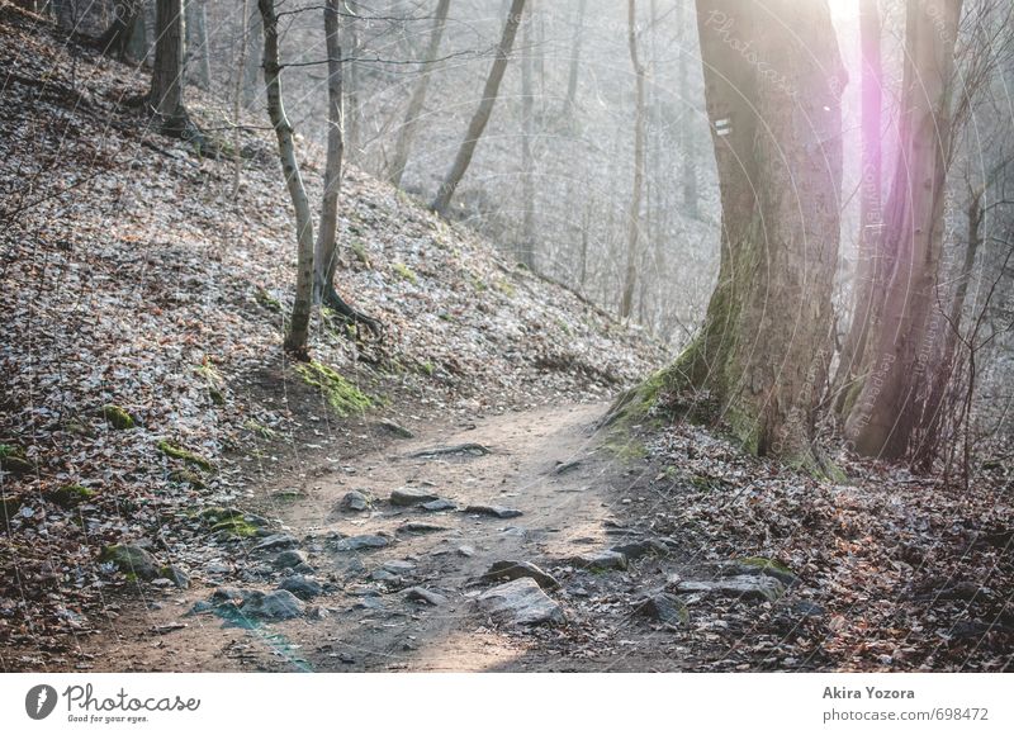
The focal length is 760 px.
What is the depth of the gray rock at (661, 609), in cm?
437.5
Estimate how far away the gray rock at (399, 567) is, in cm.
520.3
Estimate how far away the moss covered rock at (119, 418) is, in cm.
662.5
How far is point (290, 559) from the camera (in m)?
5.270
